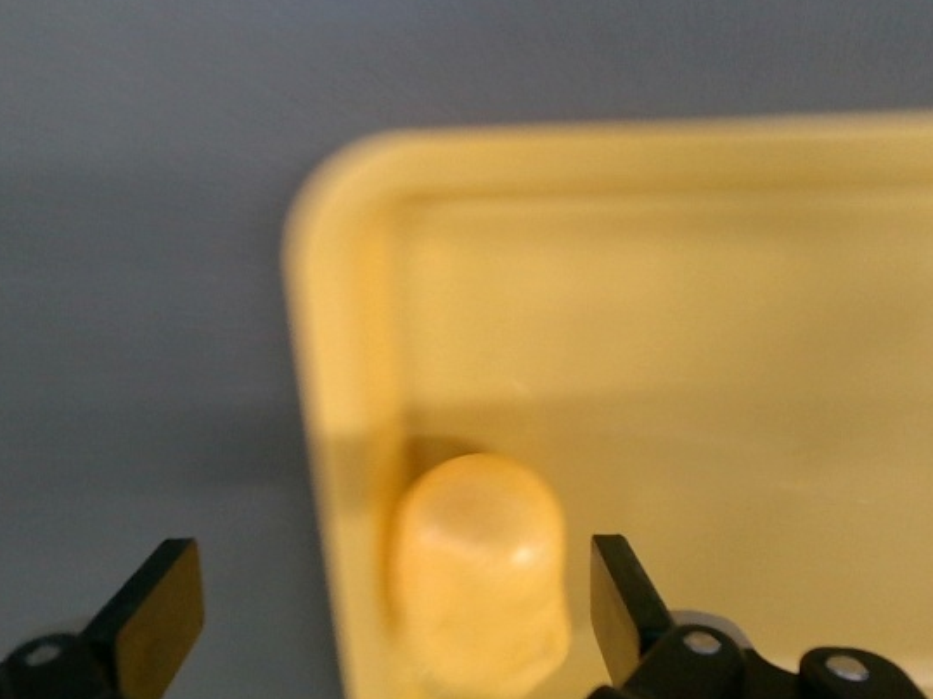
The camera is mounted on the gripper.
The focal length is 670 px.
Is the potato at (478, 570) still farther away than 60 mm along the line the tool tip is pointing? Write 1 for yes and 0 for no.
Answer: 0
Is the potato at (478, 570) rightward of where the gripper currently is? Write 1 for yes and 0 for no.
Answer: 1
